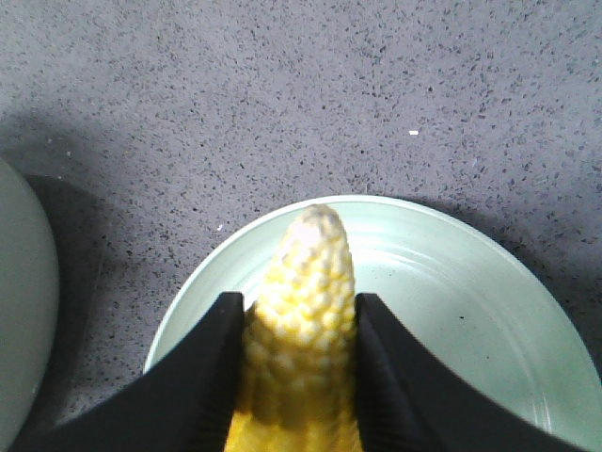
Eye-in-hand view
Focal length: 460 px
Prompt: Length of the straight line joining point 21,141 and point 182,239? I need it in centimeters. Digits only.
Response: 16.9

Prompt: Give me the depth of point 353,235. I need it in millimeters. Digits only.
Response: 224

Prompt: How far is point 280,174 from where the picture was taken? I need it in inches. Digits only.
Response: 10.5

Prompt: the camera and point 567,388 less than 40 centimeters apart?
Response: Yes.

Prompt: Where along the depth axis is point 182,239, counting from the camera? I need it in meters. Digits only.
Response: 0.277

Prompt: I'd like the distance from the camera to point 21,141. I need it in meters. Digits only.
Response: 0.348

